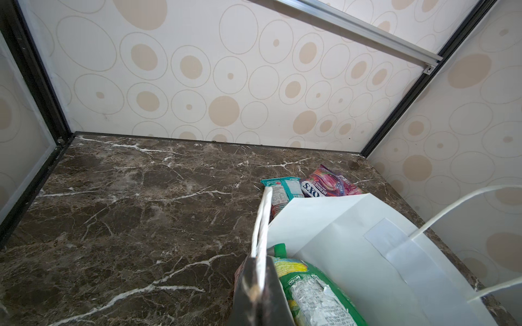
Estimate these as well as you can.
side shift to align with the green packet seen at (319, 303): right by 65 millimeters
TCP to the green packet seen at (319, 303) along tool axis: 46 millimeters
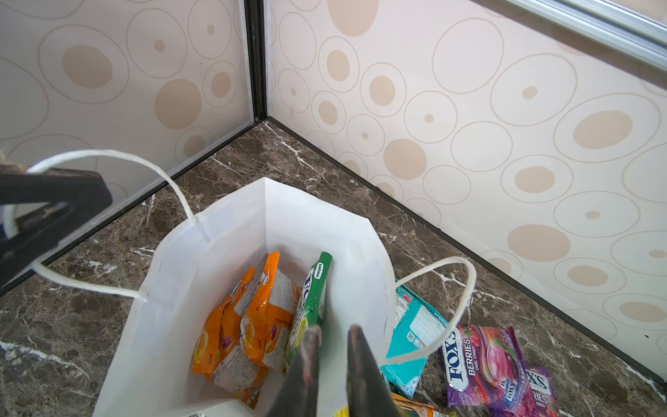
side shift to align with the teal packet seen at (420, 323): right by 162 millimeters
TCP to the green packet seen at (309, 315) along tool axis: 137 millimeters
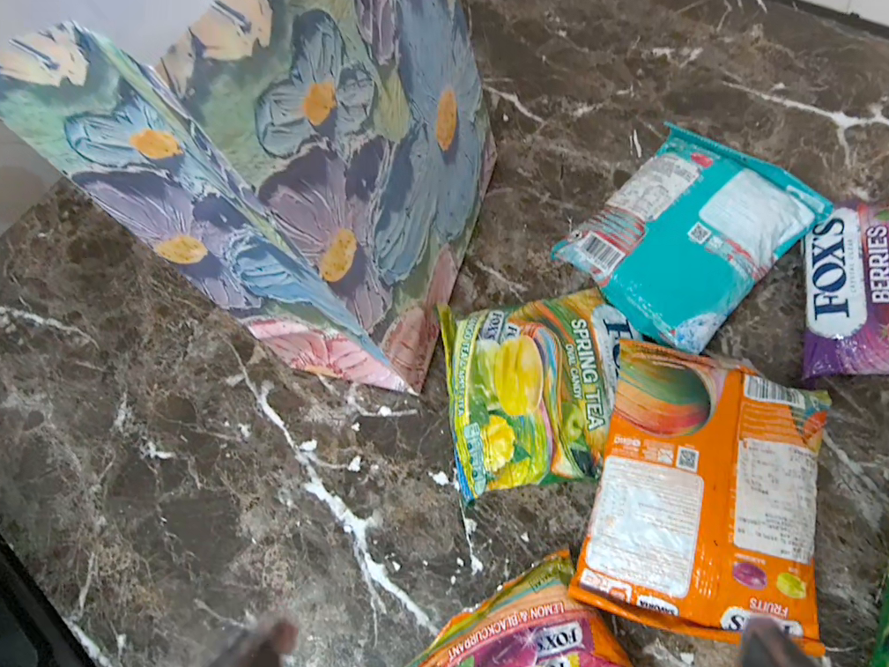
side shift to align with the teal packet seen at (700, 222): right by 136 millimeters
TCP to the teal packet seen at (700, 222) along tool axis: 330 millimeters
